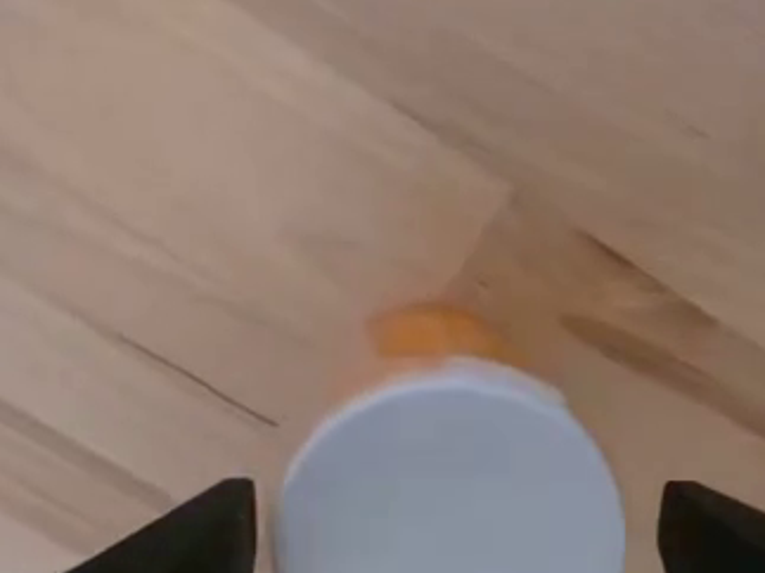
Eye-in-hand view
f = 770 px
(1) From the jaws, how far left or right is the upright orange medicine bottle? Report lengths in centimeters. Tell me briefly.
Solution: About 0.4 cm to the left.
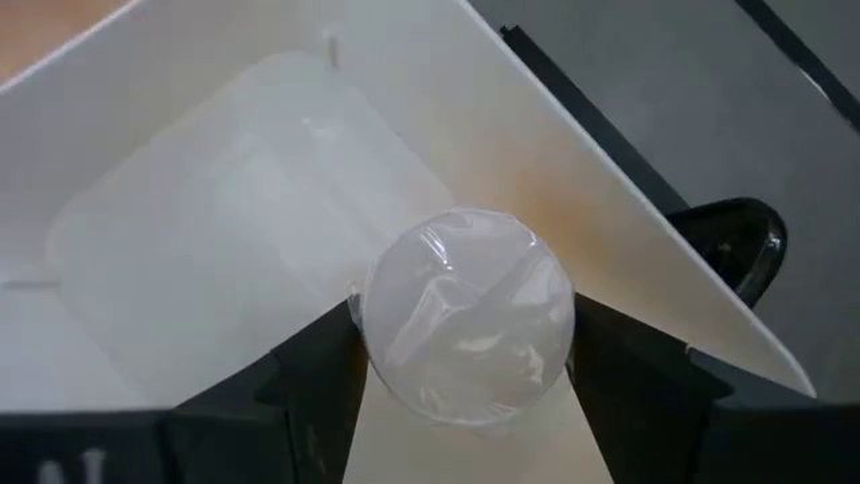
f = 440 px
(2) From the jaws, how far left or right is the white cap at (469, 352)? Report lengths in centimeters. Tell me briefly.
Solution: About 0.2 cm to the left.
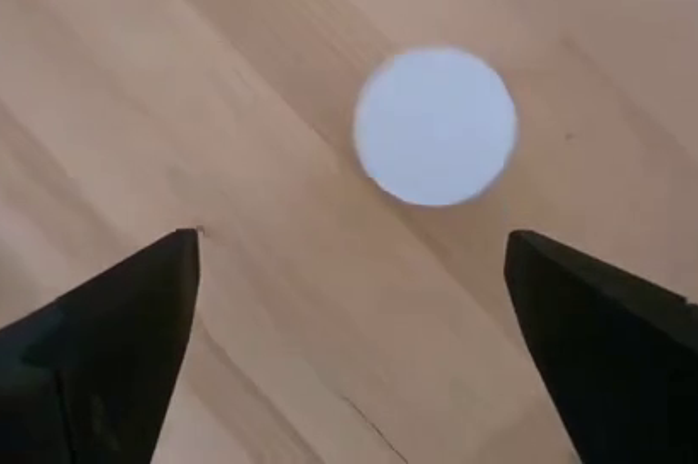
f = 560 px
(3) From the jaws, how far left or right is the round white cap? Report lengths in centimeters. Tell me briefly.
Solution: About 2.4 cm to the right.
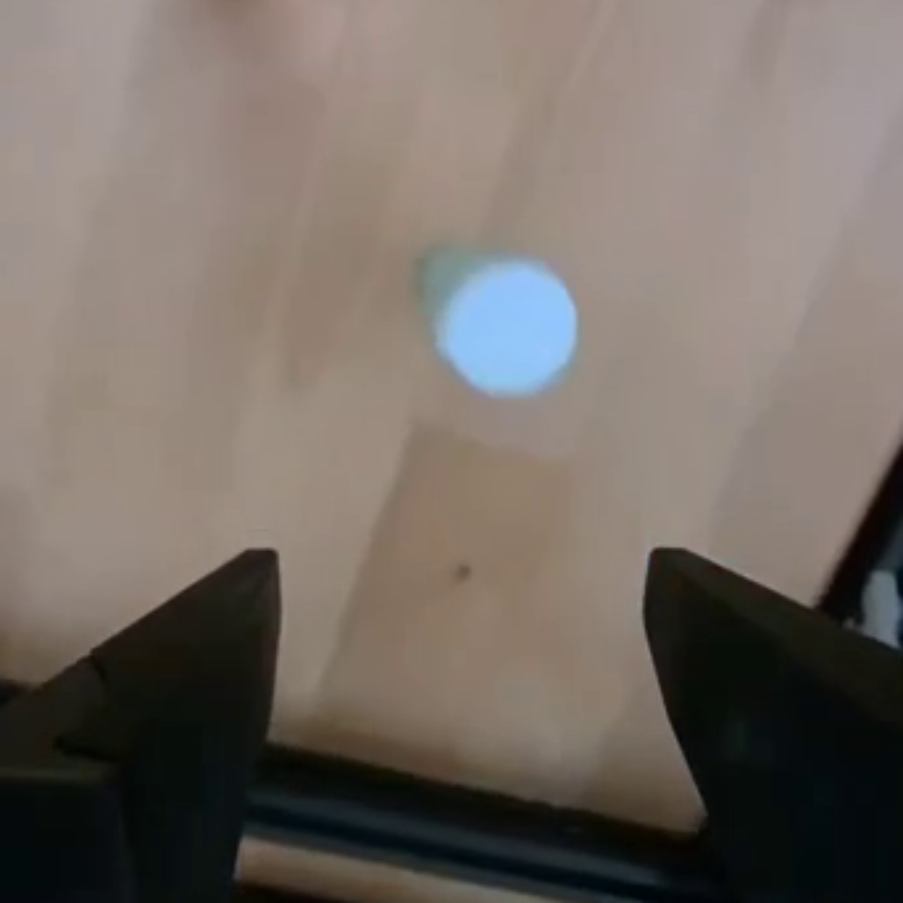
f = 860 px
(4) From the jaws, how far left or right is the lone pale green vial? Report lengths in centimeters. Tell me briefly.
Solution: About 1.5 cm to the right.
